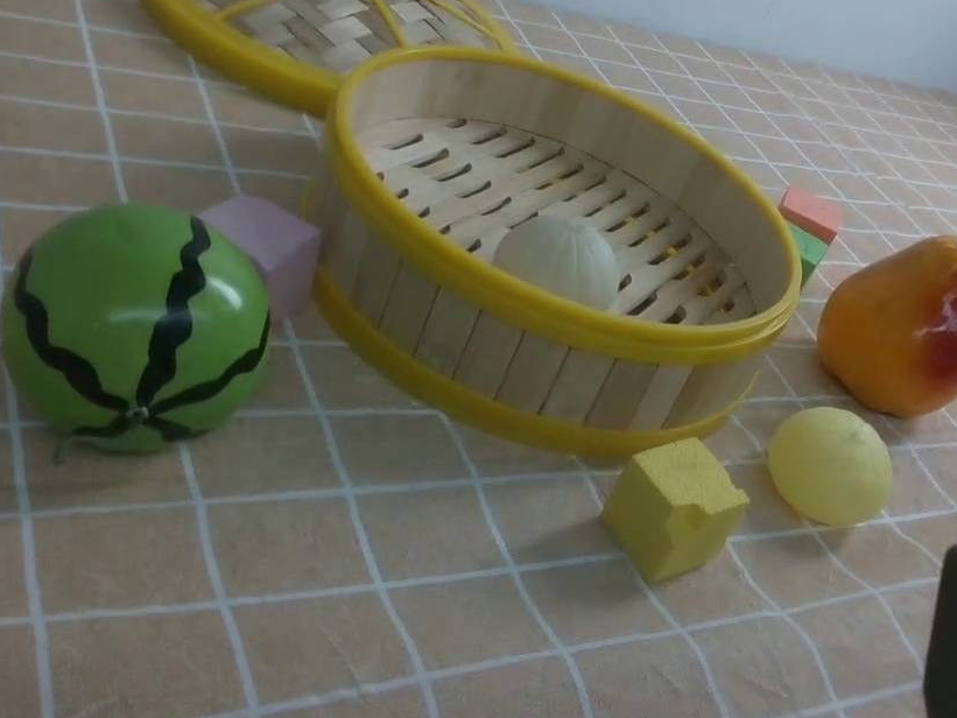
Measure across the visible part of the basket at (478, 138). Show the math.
Real span ≈ 19.4 cm
Opposite edges: (327, 155), (760, 362)
Span in pixels = √((760 − 327)² + (362 − 155)²) = 480 px
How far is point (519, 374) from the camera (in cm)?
39.7
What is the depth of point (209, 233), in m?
0.320
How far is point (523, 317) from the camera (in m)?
0.381
